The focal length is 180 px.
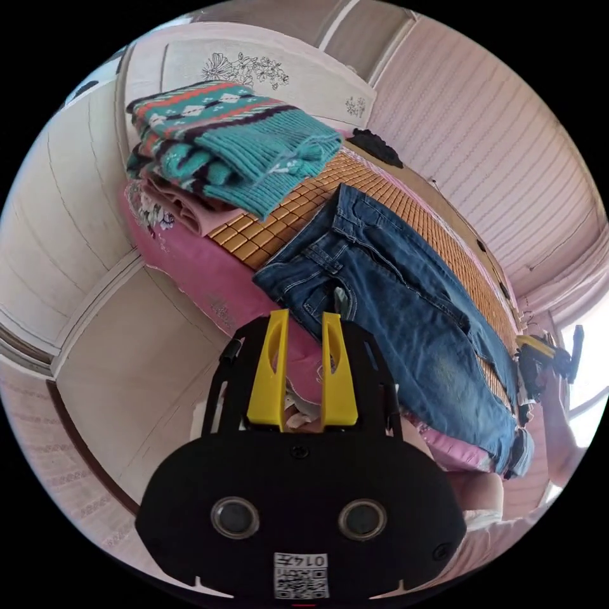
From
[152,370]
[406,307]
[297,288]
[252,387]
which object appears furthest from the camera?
[152,370]

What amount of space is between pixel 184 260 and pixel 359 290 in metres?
0.376

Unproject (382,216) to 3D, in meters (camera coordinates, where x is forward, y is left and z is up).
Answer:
(0.473, -0.231, 0.290)

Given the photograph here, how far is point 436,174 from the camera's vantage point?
4.366ft

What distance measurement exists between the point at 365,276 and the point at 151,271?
113.6 cm

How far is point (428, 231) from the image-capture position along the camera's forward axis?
25.96 inches

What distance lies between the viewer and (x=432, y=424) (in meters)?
0.267

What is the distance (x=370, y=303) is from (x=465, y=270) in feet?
2.597

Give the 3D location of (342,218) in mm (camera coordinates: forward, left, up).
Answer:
(394, -86, 223)

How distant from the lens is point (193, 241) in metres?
0.303

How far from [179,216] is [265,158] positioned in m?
0.231

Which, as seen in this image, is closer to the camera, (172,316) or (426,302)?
(426,302)

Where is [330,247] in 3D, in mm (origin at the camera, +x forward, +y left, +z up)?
(334, -46, 125)

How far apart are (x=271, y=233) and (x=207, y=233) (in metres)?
0.131

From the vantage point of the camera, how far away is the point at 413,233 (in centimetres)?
49.1

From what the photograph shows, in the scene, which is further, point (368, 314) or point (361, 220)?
point (361, 220)

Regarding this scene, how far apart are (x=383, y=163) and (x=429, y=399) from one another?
1546 millimetres

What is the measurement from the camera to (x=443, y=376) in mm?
321

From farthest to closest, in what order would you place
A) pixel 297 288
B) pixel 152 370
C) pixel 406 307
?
1. pixel 152 370
2. pixel 406 307
3. pixel 297 288

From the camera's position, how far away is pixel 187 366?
709mm

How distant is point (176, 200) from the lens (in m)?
0.278

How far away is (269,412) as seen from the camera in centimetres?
6.2

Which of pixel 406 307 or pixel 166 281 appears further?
pixel 166 281
